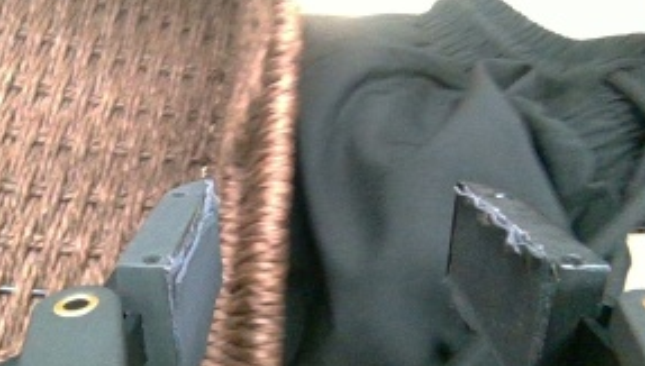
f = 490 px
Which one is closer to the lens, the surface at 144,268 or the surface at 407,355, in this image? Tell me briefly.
It looks like the surface at 144,268 is nearer.

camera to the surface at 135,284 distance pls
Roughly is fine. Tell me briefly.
Looks like 71 mm.

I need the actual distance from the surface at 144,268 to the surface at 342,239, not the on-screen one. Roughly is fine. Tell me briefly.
They're about 104 mm apart.

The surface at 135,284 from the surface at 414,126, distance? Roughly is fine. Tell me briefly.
roughly 151 mm

